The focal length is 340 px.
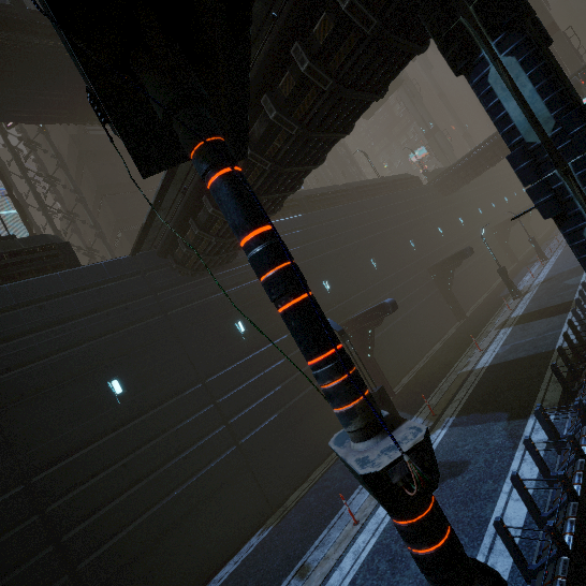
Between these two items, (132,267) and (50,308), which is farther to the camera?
(132,267)

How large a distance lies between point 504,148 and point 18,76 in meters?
34.6

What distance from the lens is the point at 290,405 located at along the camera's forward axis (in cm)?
1555

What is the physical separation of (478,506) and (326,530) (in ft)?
15.5

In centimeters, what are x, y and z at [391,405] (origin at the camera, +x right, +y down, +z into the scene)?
(364, 415, 1241)

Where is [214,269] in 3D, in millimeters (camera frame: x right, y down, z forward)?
(-3675, -1055, 16253)

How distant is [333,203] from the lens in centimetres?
2489

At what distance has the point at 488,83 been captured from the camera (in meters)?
5.88

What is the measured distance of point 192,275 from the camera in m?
15.3

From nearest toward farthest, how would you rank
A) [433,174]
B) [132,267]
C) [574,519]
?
[574,519] → [132,267] → [433,174]

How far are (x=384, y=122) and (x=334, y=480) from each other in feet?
257

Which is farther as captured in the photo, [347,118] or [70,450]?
[70,450]

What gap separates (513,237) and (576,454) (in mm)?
44237

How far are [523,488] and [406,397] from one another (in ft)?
36.8

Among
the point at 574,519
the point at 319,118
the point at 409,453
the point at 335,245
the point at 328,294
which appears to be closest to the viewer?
the point at 409,453

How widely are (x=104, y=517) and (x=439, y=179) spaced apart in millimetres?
36666

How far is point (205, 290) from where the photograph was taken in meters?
15.5

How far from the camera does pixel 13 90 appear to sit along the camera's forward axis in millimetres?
17923

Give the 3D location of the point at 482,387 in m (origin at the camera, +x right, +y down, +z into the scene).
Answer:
(7.83, 3.93, 13.83)

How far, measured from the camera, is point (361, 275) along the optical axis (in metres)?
22.8

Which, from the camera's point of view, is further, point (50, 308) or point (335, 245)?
point (335, 245)

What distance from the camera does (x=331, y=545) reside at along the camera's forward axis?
9.59m

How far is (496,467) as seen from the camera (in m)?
8.92
